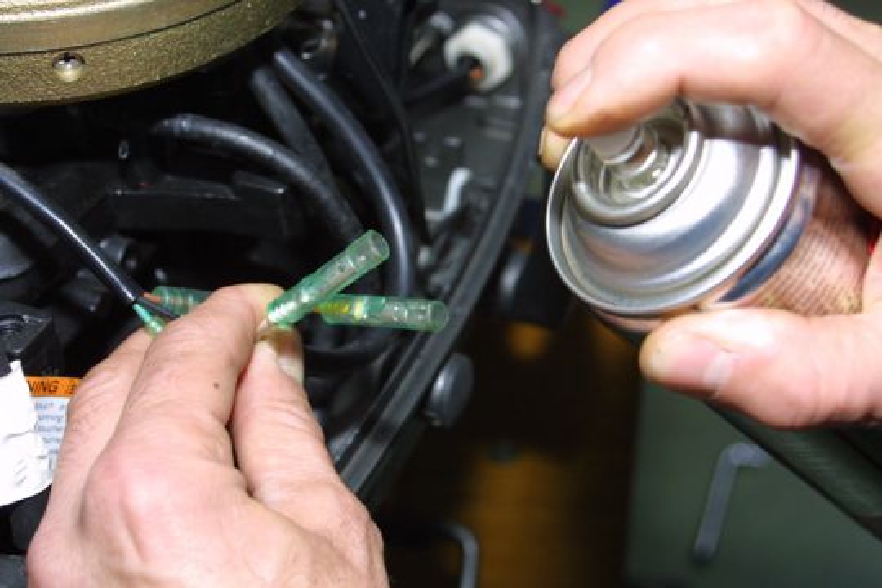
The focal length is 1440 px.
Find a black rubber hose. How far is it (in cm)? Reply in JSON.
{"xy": [319, 200], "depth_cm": 43.4}
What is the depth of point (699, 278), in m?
0.33
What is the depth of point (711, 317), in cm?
33.2
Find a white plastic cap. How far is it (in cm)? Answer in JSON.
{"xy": [482, 51], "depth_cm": 60.0}
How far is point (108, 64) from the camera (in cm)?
38.8
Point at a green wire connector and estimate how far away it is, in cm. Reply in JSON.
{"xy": [384, 312], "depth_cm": 38.0}
